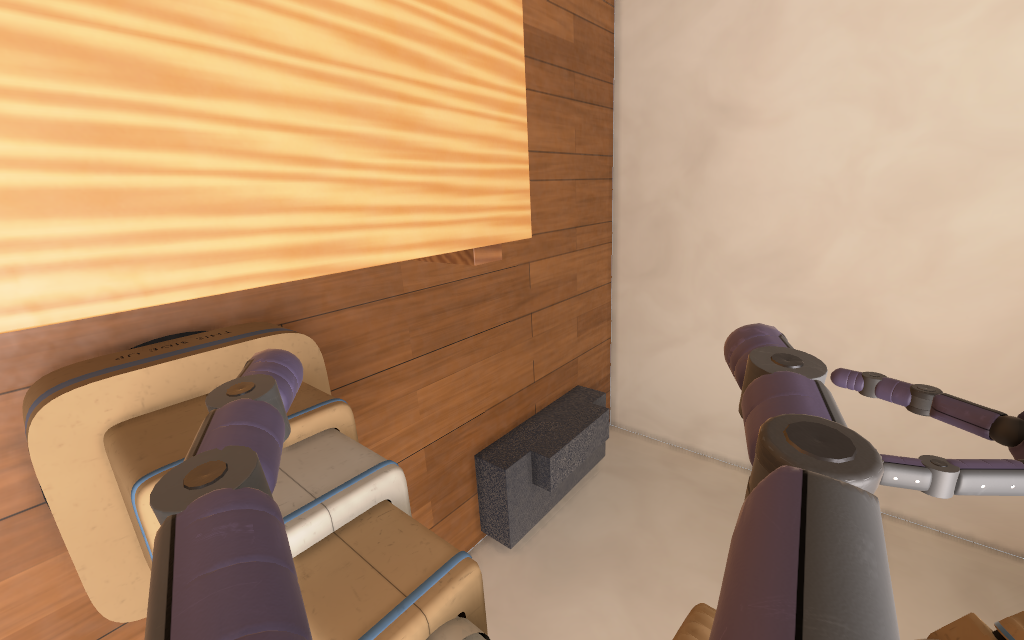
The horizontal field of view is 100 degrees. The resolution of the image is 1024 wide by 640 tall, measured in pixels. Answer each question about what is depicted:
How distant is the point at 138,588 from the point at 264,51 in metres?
1.019

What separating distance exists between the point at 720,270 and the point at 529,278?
39.95 inches

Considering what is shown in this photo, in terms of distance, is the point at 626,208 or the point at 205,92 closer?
the point at 205,92

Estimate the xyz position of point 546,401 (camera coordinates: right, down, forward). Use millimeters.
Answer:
(180, 426, 2245)

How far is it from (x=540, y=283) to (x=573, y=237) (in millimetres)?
352

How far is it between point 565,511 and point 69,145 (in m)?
2.196

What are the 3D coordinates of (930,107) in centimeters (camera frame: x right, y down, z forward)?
(155.3, -78.9, 159.4)

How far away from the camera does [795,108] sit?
184.8 cm

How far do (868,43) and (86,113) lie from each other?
7.681ft

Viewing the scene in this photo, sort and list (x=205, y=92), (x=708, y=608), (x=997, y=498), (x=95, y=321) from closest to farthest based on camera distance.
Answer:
1. (x=205, y=92)
2. (x=708, y=608)
3. (x=95, y=321)
4. (x=997, y=498)

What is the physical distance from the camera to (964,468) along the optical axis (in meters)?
0.245

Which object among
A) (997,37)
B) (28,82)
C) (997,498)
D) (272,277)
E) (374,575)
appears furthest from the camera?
(997,498)

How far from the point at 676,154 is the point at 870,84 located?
2.519ft

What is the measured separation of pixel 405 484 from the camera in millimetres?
679

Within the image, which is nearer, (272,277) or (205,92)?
(205,92)

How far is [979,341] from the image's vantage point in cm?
166.5

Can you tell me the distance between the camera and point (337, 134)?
46.1cm

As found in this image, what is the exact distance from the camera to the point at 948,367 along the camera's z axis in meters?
1.741

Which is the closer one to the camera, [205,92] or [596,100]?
[205,92]

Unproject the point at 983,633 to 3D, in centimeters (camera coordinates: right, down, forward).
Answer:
(45.1, 30.0, 41.1)

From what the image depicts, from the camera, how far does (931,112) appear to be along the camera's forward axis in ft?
5.236

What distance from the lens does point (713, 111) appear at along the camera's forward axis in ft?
6.717

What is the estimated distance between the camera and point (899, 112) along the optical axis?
5.412ft
